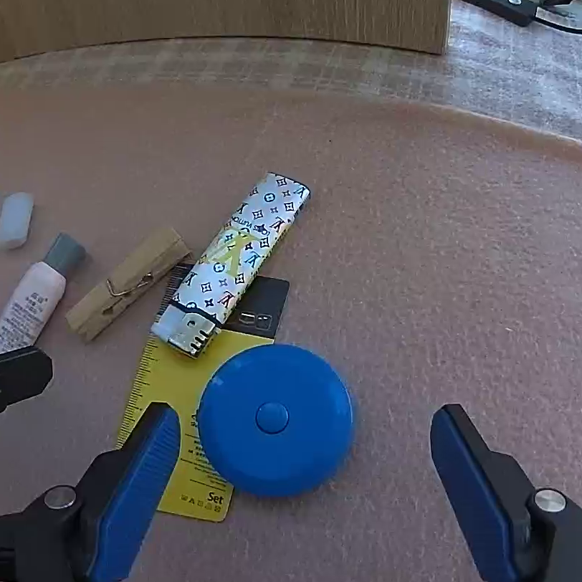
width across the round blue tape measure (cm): 4.9
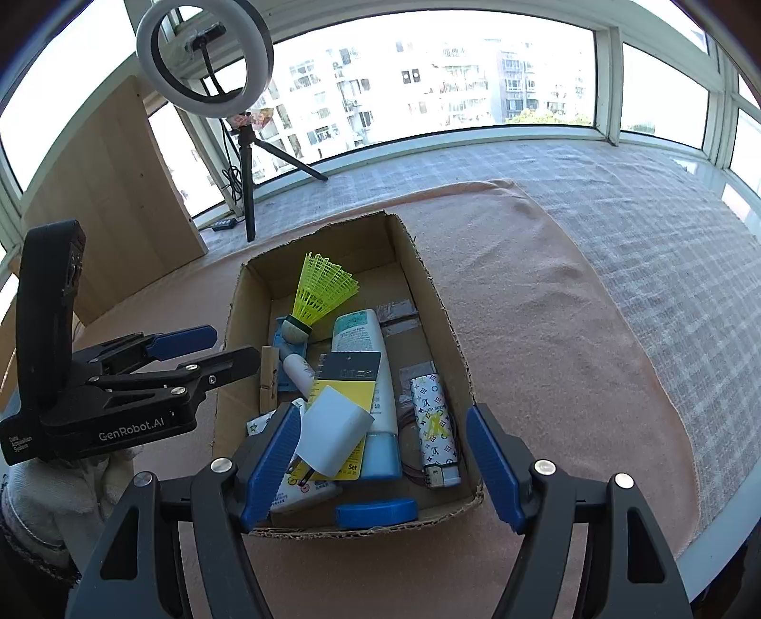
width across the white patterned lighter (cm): 2.4
